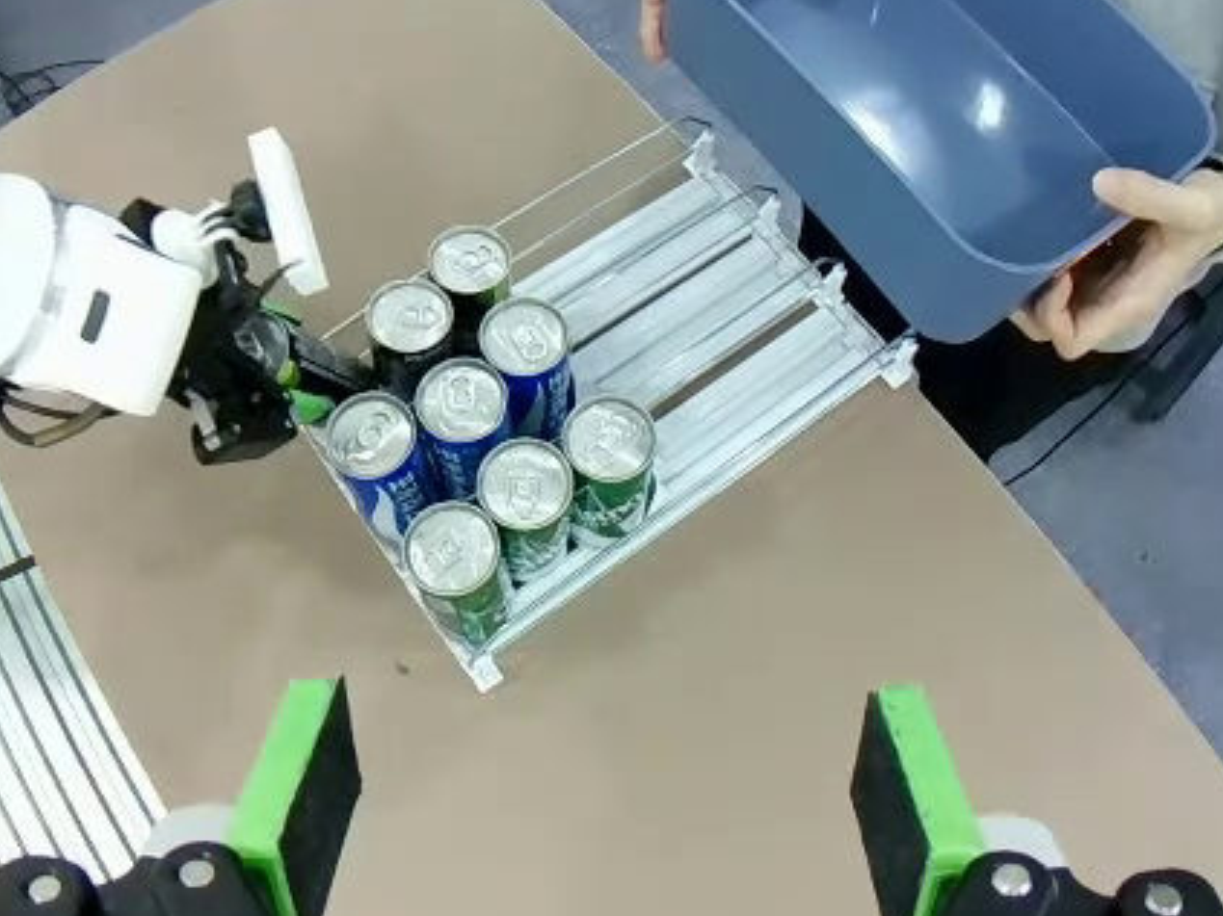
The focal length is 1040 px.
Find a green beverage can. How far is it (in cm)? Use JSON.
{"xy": [527, 481], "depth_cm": 55.5}
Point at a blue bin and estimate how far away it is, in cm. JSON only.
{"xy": [926, 70], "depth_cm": 58.0}
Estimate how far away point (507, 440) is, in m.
0.564
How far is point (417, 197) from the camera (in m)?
0.795
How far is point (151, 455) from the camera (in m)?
0.711
